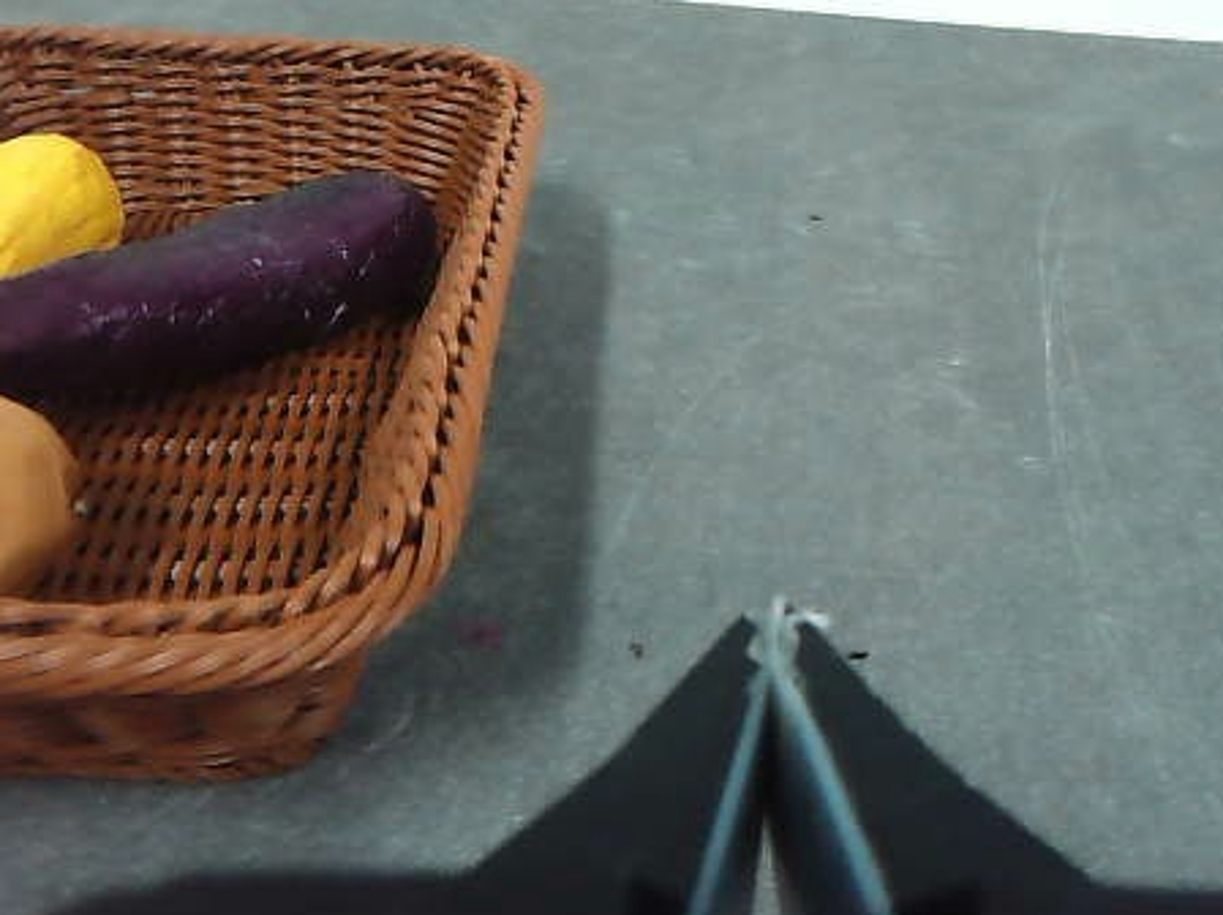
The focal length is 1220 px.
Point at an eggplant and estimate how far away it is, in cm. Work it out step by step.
Location: (257, 281)
Endpoints: (148, 240), (189, 378)
Size in the image = sqrt((189 - 148)**2 + (378 - 240)**2) = 144 px
Real size ~ 3.6 cm
Depth = focal length * real size / size in the image = 1220 * 3.6 / 144 = 30.5 cm
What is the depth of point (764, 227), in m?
0.487
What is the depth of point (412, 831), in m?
0.245
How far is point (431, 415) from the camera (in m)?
0.254
